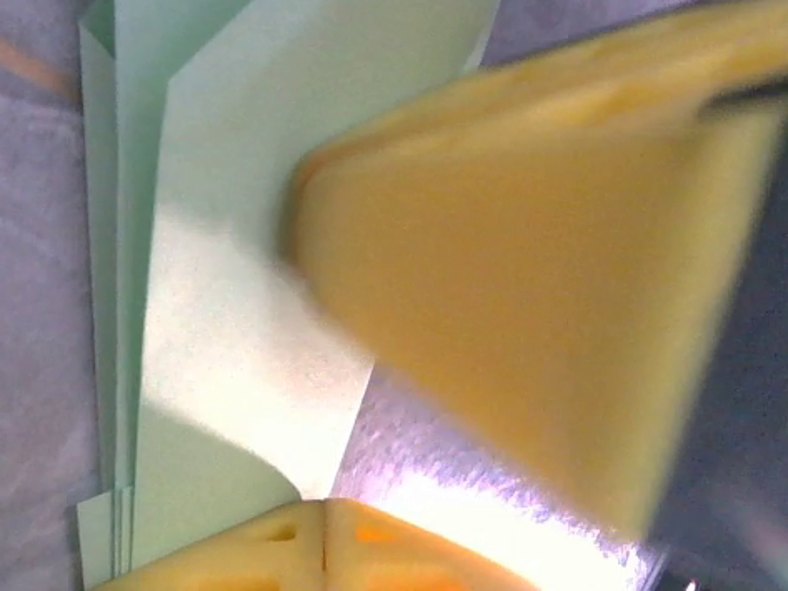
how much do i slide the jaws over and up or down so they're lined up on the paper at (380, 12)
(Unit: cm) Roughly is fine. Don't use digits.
right: one centimetre, up: seven centimetres
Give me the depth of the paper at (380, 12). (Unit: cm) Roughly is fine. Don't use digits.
eight centimetres
